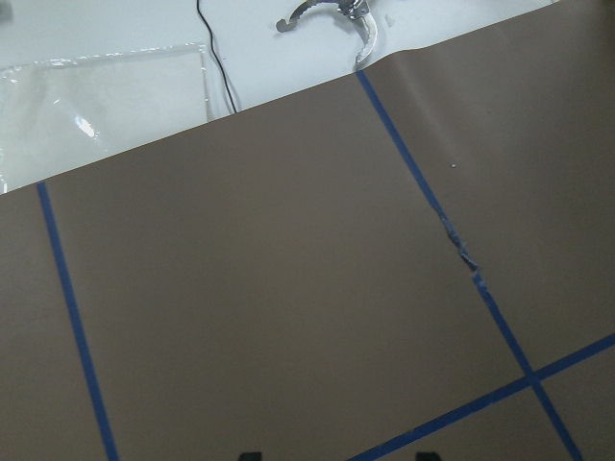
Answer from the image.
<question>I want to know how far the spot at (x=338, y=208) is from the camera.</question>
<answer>20.3 inches</answer>
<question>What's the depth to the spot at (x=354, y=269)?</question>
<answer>19.3 inches</answer>
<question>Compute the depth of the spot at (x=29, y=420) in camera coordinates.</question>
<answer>17.2 inches</answer>
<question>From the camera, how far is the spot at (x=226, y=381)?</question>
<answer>17.7 inches</answer>
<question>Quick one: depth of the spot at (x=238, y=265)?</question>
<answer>19.3 inches</answer>
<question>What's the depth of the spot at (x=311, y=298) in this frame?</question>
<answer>18.9 inches</answer>
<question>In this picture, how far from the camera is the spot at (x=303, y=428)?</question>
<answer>17.1 inches</answer>
